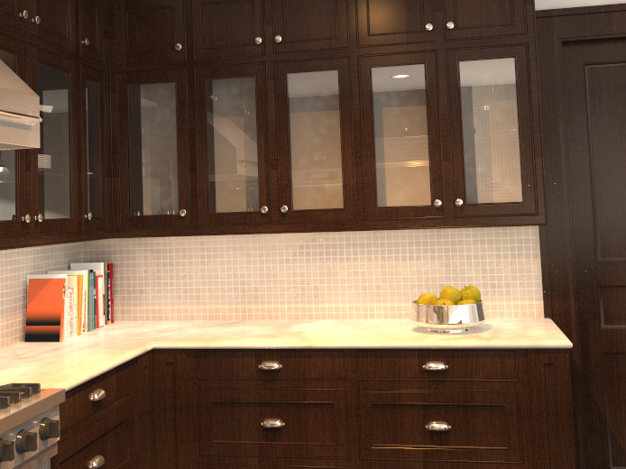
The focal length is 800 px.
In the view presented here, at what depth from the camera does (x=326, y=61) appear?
11.7 feet

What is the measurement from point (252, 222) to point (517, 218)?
3.84 ft

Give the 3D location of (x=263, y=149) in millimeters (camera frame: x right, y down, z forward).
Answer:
(-225, -390, 3626)

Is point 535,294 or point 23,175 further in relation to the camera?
point 535,294

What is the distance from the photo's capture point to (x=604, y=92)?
147 inches

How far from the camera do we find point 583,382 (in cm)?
380

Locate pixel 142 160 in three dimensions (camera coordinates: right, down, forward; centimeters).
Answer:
(-81, -35, 373)

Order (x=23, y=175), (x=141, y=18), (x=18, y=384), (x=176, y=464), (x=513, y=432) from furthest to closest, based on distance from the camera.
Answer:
(x=141, y=18)
(x=176, y=464)
(x=513, y=432)
(x=23, y=175)
(x=18, y=384)

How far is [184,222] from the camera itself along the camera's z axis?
12.2 feet

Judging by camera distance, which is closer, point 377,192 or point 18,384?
point 18,384

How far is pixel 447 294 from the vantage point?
3.41 m

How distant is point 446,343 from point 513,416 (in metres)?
0.37

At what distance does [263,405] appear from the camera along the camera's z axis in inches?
133

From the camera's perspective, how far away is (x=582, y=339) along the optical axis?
3795mm

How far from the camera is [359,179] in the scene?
3558 millimetres

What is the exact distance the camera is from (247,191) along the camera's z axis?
12.0 feet

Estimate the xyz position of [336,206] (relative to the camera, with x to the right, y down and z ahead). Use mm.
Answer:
(107, -125, 3584)

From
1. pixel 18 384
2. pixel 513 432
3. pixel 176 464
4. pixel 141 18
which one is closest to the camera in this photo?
pixel 18 384

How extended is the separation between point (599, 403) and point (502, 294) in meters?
0.66

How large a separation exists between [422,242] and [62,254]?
1.75 metres

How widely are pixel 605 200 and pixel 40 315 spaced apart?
2.62 metres

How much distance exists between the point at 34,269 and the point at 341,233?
1440 mm

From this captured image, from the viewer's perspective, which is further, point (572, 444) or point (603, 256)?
point (603, 256)
